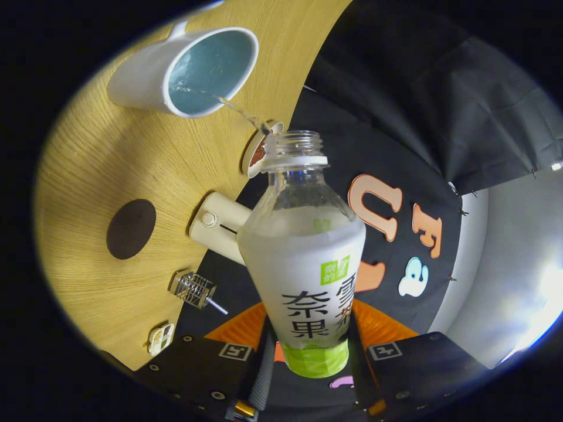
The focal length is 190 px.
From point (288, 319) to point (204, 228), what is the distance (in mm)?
345

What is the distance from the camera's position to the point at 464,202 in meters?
1.046

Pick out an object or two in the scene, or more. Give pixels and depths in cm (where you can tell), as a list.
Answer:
- cup (185, 71)
- bottle (302, 258): 6.5 cm
- small round dish (257, 153)
- wooden table (102, 176)
- dark round coaster (131, 229)

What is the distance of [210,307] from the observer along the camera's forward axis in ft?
1.859

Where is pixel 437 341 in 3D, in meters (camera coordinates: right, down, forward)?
(0.066, 0.067, 0.042)

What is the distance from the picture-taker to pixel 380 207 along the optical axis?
773mm

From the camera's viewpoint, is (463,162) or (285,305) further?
(463,162)

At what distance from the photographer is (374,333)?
0.240ft

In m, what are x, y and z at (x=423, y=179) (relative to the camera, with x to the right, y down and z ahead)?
(0.818, -0.231, 0.892)

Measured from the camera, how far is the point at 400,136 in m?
0.843

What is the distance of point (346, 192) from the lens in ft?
2.497

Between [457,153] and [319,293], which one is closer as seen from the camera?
[319,293]

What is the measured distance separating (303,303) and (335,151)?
84.6cm

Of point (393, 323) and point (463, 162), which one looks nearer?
point (393, 323)

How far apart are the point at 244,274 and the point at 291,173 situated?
611 millimetres

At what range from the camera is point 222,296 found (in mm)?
583

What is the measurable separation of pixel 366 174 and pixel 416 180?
36.4 cm

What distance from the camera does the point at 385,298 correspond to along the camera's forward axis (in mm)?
665
